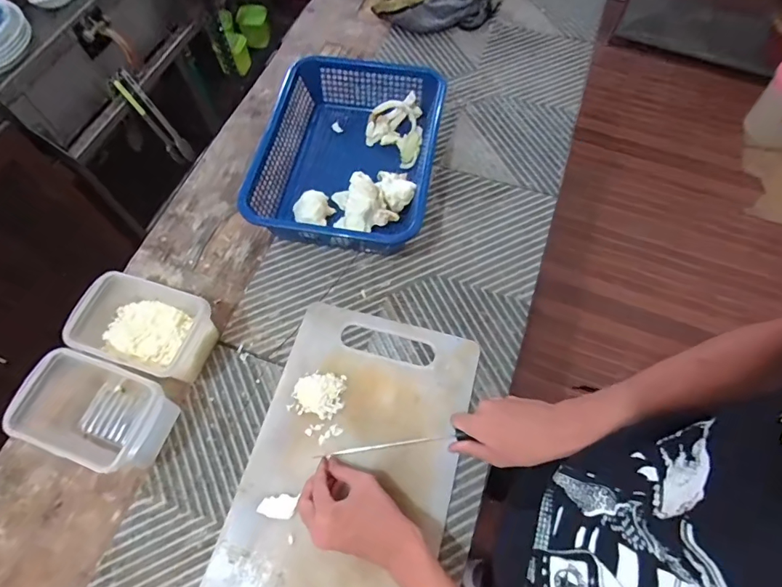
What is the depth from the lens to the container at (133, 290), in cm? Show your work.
Edge pixels: (77, 303), (212, 348)
True span across the line of sight ≈ 18.5 cm
Span in the image = √((212 − 77)² + (348 − 303)²) = 142 px
Focal length ≈ 450 px
Distance = focal length × true span ÷ span in the image = 450 × 18.5 ÷ 142 = 58.6 cm
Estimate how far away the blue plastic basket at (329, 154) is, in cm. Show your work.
Edge pixels: (356, 59), (325, 244)
True span across the line of sight ≈ 29.3 cm
Span in the image = √((356 − 325)² + (244 − 59)²) = 188 px
Distance = focal length × true span ÷ span in the image = 450 × 29.3 ÷ 188 = 70.1 cm
